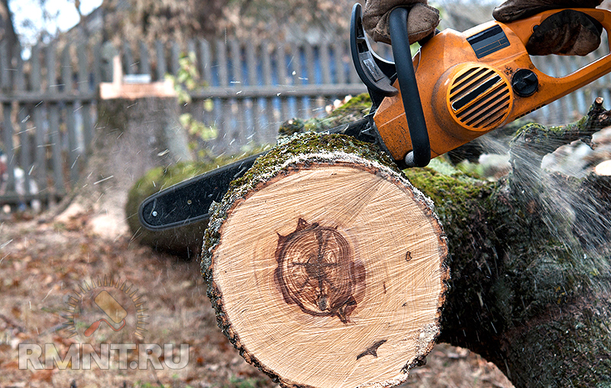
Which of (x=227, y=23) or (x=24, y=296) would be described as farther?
(x=227, y=23)

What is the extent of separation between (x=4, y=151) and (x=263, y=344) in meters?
5.55

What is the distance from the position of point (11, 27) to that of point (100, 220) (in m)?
7.03

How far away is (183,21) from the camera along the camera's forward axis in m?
7.27

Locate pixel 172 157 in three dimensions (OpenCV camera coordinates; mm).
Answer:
(-1489, -405, 4785)

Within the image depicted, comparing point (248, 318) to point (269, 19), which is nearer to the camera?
point (248, 318)

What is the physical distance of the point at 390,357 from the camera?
139 cm

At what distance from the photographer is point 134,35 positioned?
7.26m

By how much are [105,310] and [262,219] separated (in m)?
2.52

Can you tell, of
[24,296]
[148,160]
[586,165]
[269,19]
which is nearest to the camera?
[586,165]

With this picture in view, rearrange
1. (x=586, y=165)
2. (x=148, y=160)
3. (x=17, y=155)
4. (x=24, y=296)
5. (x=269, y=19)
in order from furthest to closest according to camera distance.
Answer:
(x=269, y=19) > (x=17, y=155) > (x=148, y=160) > (x=24, y=296) > (x=586, y=165)

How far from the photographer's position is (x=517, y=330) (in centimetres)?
182

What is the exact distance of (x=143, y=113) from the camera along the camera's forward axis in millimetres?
4719

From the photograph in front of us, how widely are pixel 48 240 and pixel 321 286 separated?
13.5ft

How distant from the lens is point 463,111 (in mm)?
1588

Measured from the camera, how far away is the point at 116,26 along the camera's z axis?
8164 millimetres

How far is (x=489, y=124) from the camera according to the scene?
1638 millimetres

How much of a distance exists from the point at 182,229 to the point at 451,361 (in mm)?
2009

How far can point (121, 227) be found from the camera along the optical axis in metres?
4.62

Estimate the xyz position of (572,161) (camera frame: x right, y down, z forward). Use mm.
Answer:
(1565, -190, 2512)

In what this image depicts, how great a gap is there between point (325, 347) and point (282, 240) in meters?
0.38

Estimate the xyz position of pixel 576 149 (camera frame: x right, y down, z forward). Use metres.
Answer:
(2.96, -0.49, 4.68)
